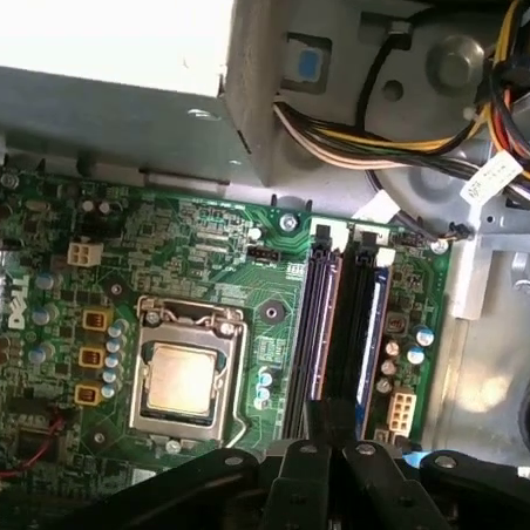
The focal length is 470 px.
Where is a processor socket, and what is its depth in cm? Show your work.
Pixel: (191, 346)
Opposite edges: (185, 438), (196, 303)
Size in pixels = sqrt((196 - 185)**2 + (438 - 303)**2) = 135 px
True size ~ 6.6 cm
Distance from the camera = focal length * true size / size in pixels = 470 * 6.6 / 135 = 23.0 cm
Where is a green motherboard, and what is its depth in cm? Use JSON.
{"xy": [63, 267], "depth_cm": 21.5}
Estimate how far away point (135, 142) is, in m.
0.141
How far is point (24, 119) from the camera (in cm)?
12.6
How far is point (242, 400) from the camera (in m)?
0.226
